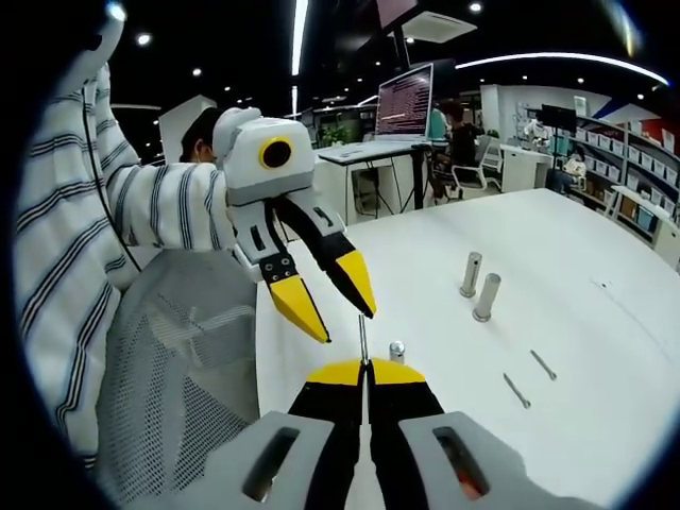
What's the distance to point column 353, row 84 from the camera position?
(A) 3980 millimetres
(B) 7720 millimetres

(A) 3980 millimetres

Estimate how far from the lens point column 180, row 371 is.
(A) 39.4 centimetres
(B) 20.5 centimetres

(B) 20.5 centimetres

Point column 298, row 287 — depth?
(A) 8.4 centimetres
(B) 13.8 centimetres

(B) 13.8 centimetres

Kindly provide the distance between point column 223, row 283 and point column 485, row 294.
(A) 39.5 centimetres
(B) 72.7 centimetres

(A) 39.5 centimetres

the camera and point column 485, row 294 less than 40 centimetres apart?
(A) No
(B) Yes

(B) Yes

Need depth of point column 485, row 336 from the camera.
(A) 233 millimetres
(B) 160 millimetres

(A) 233 millimetres

